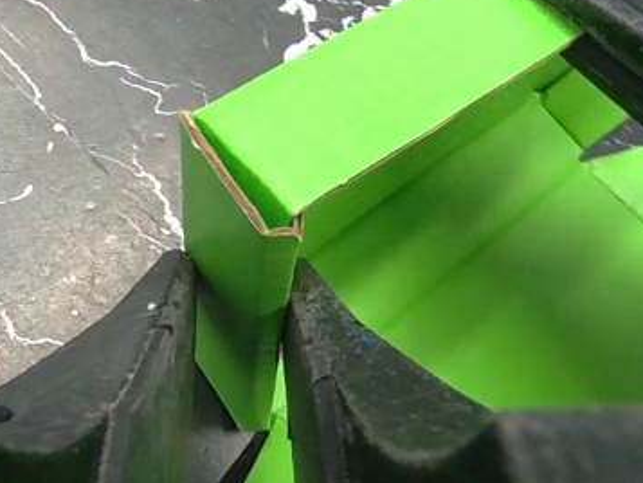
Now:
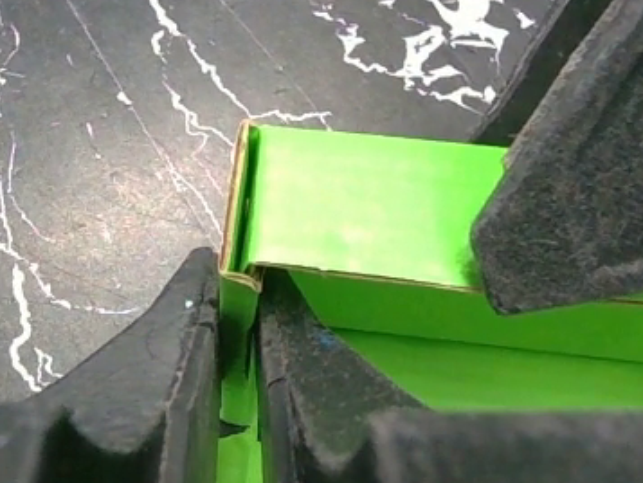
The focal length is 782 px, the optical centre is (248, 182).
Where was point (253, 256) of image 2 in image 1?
moved
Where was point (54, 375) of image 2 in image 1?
out of view
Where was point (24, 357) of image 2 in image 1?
out of view
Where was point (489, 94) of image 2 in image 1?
out of view
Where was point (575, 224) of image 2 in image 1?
moved
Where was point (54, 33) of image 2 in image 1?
out of view
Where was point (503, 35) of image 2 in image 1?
out of view
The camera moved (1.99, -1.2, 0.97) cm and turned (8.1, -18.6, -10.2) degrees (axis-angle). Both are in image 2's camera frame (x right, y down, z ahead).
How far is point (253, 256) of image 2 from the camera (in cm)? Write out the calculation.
In image 1: it moved, so can't triangulate
Estimated depth ≈ 9.9 cm
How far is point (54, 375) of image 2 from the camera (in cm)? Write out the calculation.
In image 1: out of view, so can't triangulate
Estimated depth ≈ 17.1 cm
